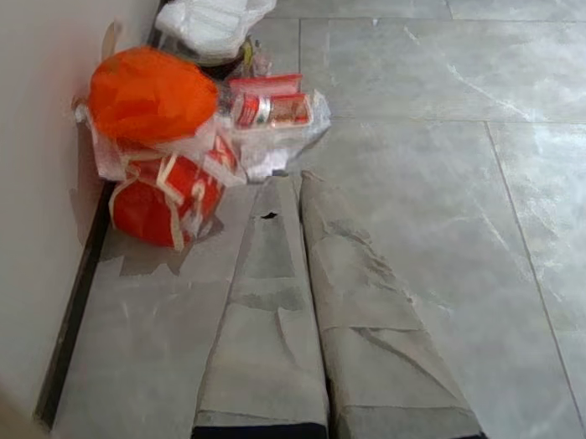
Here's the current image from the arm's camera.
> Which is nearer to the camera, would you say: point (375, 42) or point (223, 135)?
point (223, 135)
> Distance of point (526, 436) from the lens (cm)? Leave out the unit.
78.6
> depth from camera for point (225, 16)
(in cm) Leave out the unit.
121.5
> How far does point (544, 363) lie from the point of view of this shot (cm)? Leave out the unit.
85.7
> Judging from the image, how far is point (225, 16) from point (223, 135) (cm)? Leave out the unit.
37.3
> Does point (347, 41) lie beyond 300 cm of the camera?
No.
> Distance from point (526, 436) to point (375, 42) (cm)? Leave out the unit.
96.9
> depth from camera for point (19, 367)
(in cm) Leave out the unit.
68.9
